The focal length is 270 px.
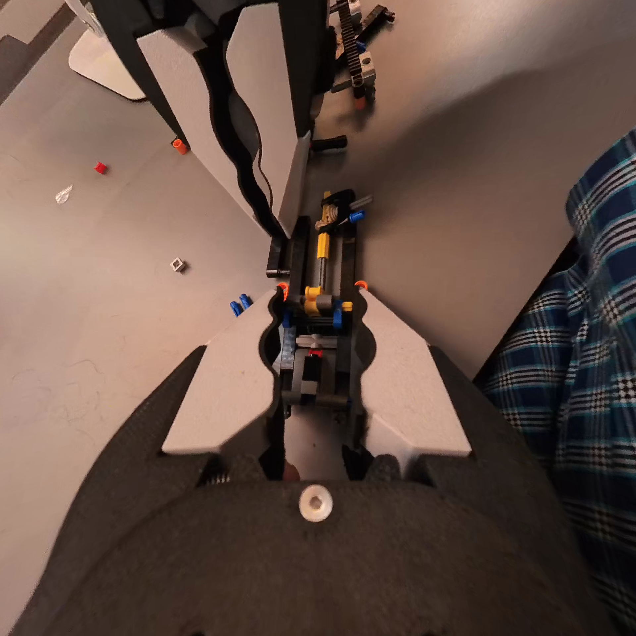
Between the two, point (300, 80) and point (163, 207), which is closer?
point (300, 80)

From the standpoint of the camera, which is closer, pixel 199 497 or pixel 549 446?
pixel 199 497

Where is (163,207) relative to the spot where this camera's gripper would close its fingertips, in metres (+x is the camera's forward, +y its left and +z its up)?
(0.067, 0.127, 0.075)

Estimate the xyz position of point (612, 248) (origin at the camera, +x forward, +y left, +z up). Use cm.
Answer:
(8.4, -9.3, 2.2)

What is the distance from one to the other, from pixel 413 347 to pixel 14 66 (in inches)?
22.88

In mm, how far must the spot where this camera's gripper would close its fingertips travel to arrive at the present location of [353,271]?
26

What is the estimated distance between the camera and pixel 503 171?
0.521ft

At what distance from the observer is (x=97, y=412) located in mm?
187

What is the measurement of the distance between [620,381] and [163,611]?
0.124 m

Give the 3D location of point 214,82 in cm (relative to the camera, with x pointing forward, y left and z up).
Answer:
(11.7, 4.5, 10.4)

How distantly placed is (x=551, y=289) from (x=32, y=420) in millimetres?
352

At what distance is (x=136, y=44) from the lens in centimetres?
11.0

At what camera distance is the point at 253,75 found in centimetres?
10.8

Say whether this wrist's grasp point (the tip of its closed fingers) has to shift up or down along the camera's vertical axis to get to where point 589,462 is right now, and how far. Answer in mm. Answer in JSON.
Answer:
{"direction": "down", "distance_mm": 67}

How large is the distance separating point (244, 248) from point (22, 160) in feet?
0.983

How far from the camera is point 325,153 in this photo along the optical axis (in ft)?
0.632

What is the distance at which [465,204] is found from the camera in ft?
0.524

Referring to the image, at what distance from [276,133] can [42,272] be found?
0.833 feet

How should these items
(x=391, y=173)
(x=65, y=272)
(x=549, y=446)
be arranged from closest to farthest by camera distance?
(x=549, y=446), (x=391, y=173), (x=65, y=272)

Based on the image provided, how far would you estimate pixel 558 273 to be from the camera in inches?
5.57

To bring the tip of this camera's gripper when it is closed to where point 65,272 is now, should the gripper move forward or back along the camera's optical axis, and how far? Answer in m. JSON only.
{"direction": "forward", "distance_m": 0.076}

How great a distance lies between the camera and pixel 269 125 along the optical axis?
0.393 feet

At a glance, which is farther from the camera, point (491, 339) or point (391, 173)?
point (391, 173)

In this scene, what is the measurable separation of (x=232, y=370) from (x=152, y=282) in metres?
0.161

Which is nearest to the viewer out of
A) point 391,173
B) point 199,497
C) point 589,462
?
point 199,497

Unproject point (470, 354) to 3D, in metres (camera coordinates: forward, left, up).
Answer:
(0.141, -0.081, -0.019)

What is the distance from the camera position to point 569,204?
11.6 centimetres
